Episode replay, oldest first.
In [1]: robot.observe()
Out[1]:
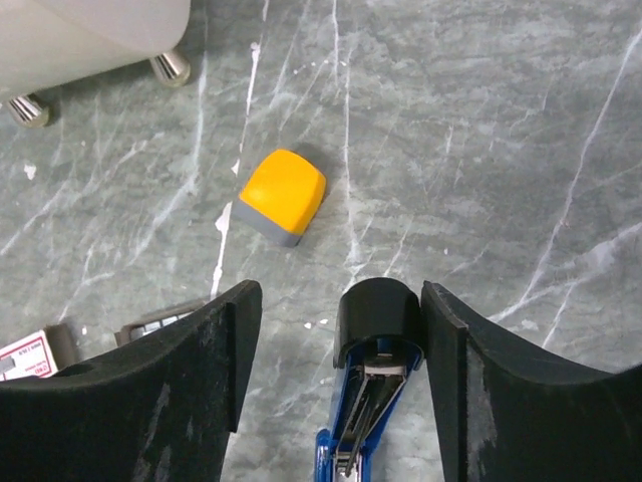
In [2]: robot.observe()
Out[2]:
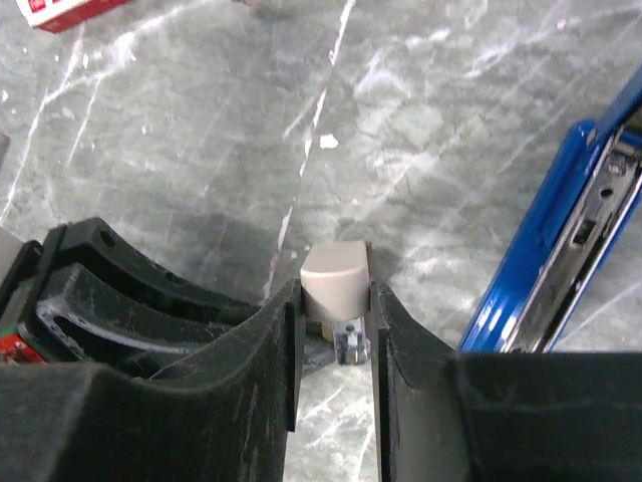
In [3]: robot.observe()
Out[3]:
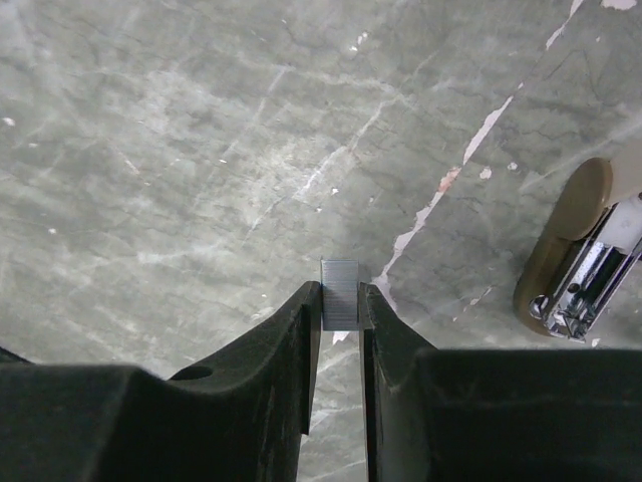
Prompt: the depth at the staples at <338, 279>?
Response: 5.9 inches.

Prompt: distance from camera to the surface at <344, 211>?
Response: 6.2 inches.

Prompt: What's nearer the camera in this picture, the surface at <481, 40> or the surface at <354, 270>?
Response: The surface at <481, 40>.

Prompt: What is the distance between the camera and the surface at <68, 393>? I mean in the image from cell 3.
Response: 1.4 inches.

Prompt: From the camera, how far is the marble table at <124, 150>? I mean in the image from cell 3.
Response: 6.6 inches.

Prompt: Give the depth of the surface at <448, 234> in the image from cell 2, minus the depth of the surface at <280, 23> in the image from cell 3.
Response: 2.2 inches.

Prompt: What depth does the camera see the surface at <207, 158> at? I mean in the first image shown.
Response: 12.2 inches.

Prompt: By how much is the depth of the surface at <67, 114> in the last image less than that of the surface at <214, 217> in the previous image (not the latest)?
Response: 2.9 inches.

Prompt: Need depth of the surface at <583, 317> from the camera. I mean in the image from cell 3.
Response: 5.4 inches.

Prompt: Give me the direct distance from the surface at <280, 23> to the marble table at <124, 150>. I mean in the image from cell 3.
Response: 3.0 inches.

